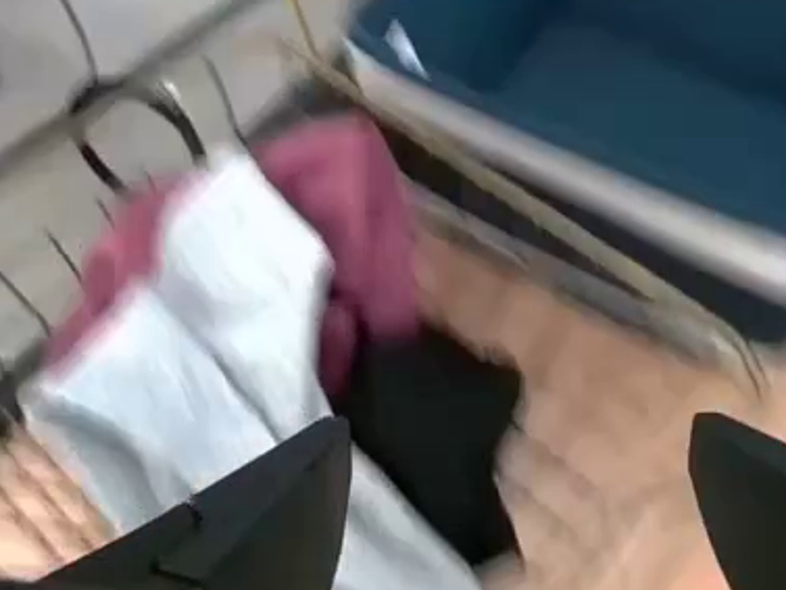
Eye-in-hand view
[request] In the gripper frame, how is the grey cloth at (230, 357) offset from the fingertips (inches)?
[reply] 3.8 inches left / 1.9 inches down / 5.7 inches forward
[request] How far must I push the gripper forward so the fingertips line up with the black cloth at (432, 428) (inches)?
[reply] approximately 4.9 inches
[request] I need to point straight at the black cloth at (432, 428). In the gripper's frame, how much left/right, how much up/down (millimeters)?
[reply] 18 millimeters left / 67 millimeters down
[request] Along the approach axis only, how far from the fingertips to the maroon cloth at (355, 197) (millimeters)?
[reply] approximately 185 millimeters
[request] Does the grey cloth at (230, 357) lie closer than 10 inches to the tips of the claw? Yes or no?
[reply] yes
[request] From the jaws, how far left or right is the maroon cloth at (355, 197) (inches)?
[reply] 2.0 inches left
